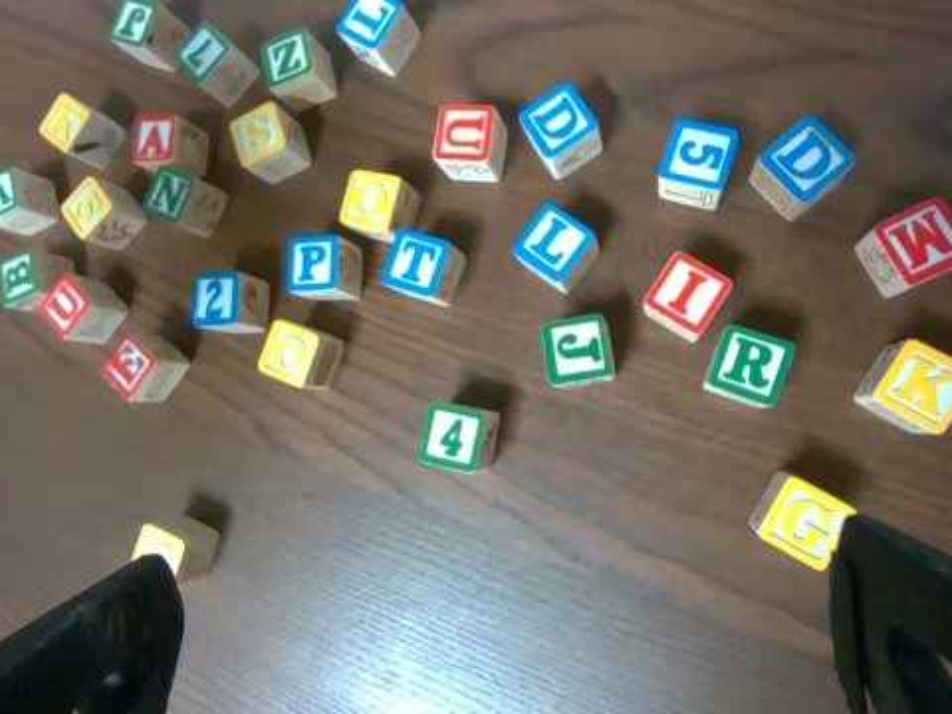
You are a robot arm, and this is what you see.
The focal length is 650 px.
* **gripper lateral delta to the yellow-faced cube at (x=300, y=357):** left by 10.0 centimeters
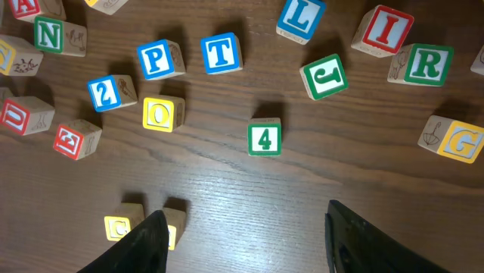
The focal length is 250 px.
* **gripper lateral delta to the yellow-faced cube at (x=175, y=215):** left by 7.2 centimeters
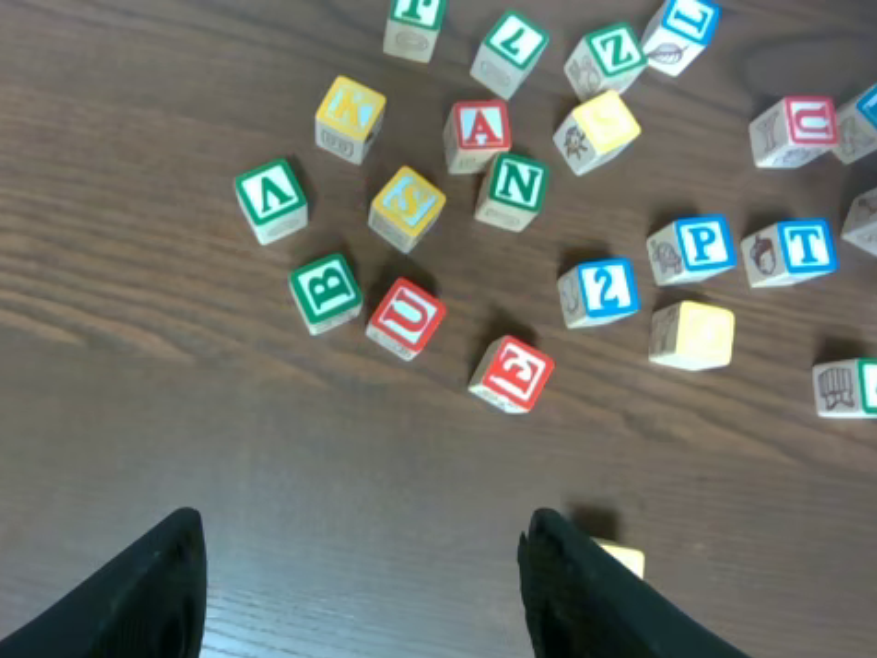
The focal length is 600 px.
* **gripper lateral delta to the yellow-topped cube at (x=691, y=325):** right by 17.6 centimeters
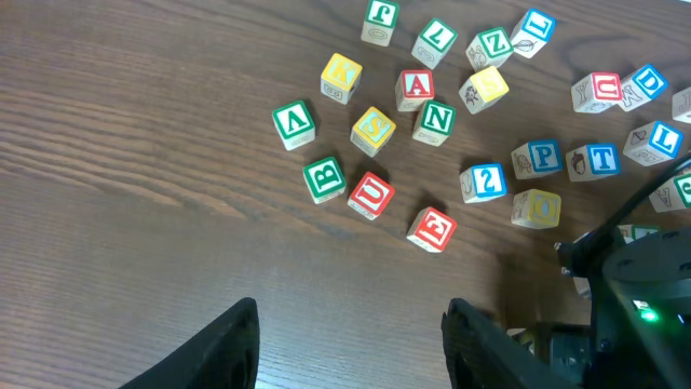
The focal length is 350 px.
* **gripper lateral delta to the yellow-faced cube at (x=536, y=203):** right by 17.1 centimeters
